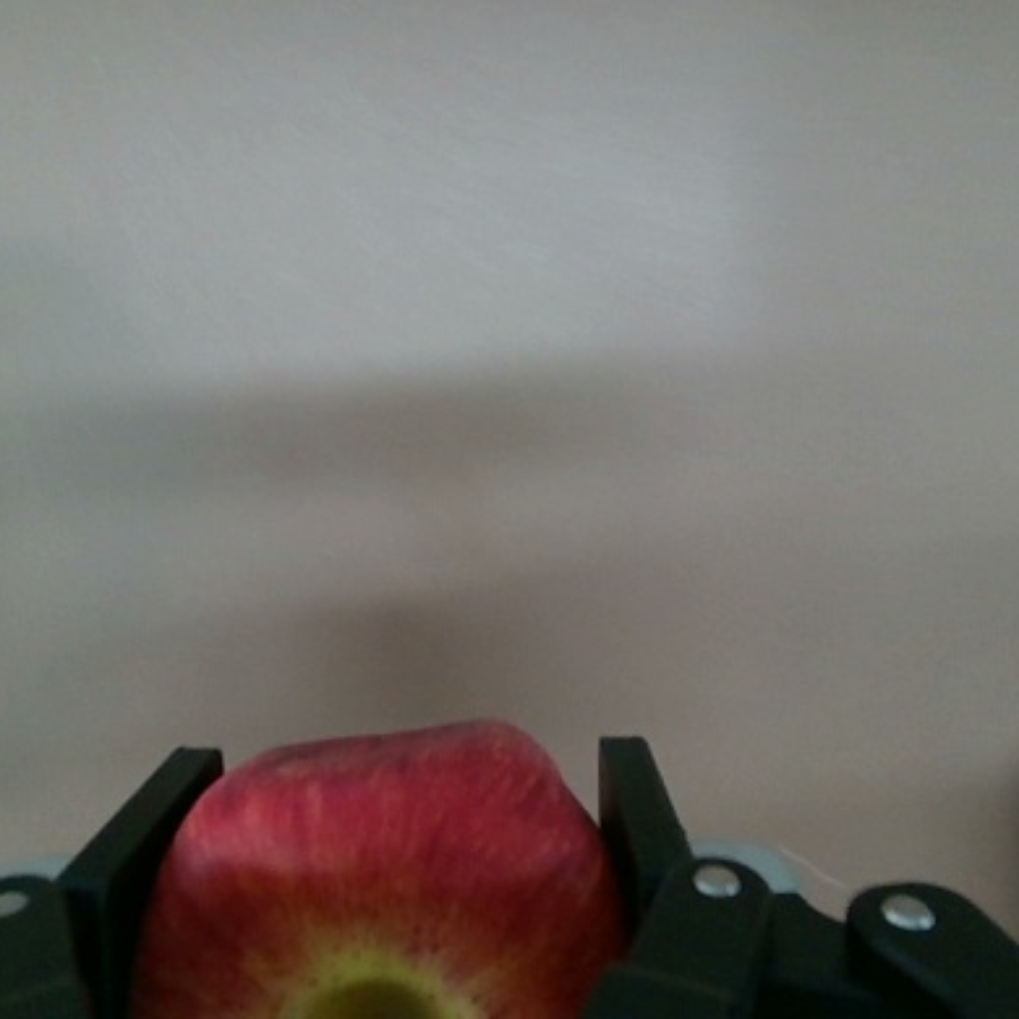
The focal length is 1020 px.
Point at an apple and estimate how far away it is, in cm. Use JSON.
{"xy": [421, 873], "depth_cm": 12.2}
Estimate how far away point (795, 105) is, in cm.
30.0
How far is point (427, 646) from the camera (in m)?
0.309
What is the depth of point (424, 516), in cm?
30.5
